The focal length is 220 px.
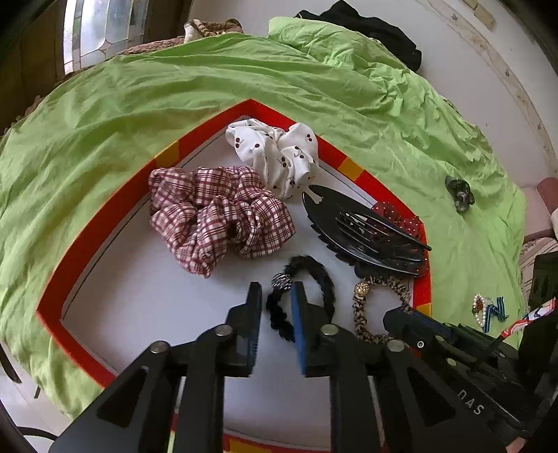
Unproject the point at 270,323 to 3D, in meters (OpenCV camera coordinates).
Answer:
(-0.005, 0.061, 0.125)

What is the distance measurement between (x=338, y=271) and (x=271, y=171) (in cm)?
9.4

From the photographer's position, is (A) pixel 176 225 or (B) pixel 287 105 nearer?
(A) pixel 176 225

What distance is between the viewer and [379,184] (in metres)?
0.227

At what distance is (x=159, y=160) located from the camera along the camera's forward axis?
0.416 feet

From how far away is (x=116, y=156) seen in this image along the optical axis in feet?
0.430

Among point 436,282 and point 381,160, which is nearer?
point 436,282

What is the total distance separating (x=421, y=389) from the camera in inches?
1.69

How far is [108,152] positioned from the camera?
127mm

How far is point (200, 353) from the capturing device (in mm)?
62

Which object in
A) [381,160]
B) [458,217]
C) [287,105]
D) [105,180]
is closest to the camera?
[105,180]

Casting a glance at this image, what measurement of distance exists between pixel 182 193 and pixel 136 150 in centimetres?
8.4

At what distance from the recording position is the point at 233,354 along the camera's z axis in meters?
0.067

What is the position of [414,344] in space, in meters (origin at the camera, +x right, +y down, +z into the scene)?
(0.090, 0.077, 0.105)

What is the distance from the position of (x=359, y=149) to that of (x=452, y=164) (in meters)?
0.376

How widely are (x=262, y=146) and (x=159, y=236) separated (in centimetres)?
9.3

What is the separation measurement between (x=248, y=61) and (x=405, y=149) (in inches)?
15.13

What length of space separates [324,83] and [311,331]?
446mm

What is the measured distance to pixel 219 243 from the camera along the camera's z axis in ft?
0.354

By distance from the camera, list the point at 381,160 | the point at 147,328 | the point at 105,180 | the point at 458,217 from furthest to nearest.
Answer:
the point at 458,217 > the point at 381,160 > the point at 105,180 > the point at 147,328

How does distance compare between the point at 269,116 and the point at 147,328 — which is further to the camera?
the point at 269,116

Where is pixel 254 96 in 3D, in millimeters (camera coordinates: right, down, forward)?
(-34, -182, 259)

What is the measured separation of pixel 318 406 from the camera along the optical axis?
0.105 metres
